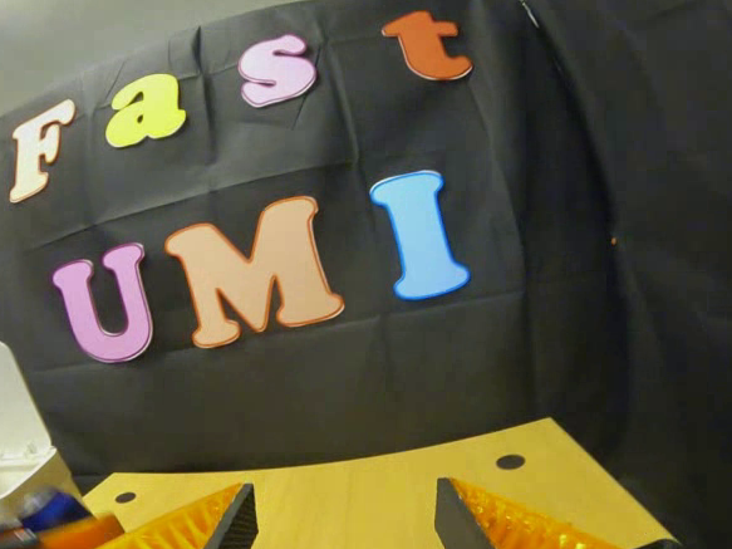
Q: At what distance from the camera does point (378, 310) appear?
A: Approximately 34.6 inches.
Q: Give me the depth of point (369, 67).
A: Approximately 35.3 inches.
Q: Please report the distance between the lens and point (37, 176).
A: Approximately 35.5 inches.
